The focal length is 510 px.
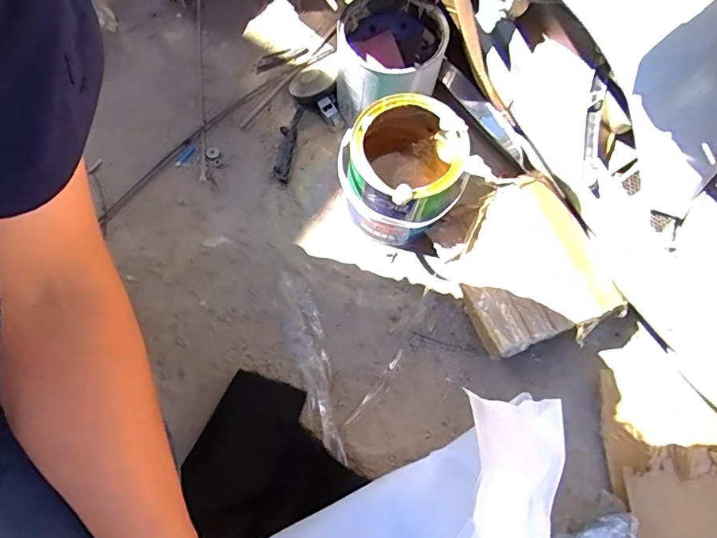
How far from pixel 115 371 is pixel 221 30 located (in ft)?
2.428

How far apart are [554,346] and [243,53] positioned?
68.8 centimetres

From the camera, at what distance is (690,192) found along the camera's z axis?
732 mm

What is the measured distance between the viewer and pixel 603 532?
0.580 meters

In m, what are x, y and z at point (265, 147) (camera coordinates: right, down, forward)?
(-0.152, -0.197, 0.813)

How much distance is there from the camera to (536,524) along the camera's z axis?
0.529 meters

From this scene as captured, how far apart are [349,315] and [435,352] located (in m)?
0.129

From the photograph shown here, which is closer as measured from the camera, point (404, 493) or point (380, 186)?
point (404, 493)

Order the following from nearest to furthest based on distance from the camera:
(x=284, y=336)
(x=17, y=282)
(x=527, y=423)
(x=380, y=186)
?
1. (x=17, y=282)
2. (x=527, y=423)
3. (x=380, y=186)
4. (x=284, y=336)

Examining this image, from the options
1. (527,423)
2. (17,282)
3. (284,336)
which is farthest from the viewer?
(284,336)

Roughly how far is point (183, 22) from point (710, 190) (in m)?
0.874

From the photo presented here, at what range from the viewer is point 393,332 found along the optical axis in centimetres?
70.7

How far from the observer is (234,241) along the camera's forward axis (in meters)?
0.744

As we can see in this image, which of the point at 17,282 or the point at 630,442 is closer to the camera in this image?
the point at 17,282

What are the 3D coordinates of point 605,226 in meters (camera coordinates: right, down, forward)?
(0.347, -0.060, 0.737)

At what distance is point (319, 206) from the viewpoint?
2.531 ft

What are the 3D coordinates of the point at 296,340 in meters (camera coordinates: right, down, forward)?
(-0.086, 0.099, 0.691)

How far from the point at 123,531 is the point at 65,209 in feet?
0.702

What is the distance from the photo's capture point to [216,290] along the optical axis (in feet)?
2.347

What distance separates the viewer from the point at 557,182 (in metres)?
0.736

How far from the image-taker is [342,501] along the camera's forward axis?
0.567 m

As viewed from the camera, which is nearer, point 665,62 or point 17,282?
point 17,282

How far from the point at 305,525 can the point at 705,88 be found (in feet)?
2.529
